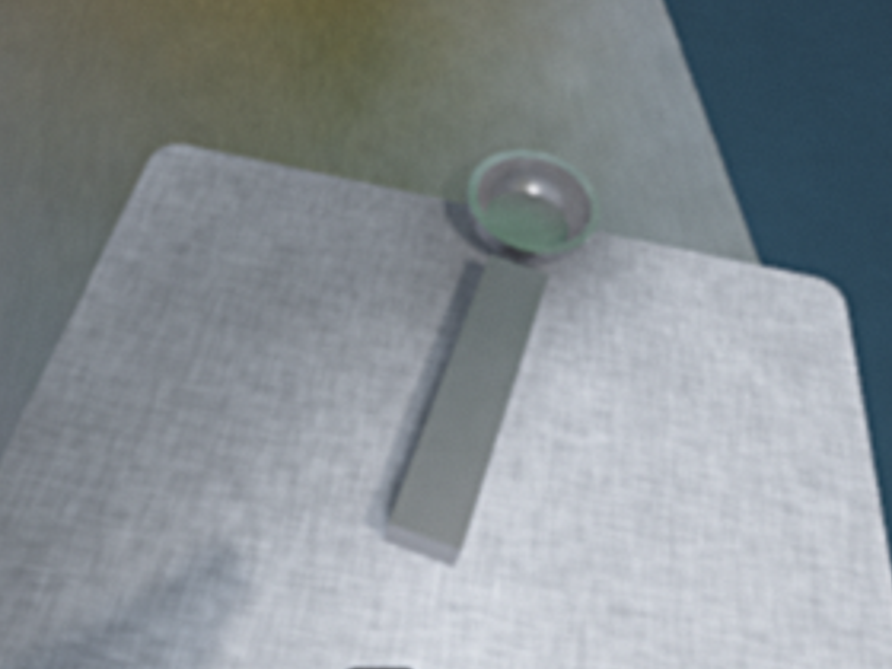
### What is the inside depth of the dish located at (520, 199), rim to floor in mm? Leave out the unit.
17

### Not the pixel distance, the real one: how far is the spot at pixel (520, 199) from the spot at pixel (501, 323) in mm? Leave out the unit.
90

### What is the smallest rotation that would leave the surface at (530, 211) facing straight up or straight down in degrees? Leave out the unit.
1

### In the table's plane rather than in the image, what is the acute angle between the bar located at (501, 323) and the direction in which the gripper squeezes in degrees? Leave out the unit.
71

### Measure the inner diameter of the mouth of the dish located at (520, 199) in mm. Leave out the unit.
57

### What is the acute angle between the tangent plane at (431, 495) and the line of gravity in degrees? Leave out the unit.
90

